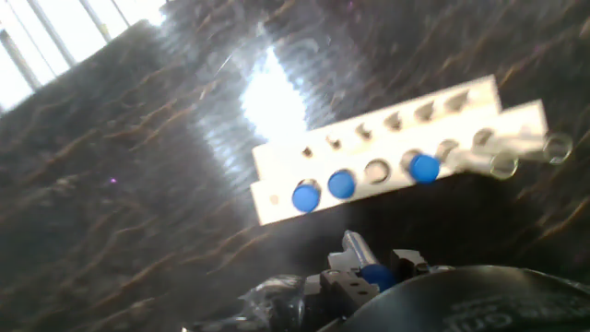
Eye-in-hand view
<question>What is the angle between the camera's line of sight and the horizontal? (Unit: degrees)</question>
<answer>87</answer>
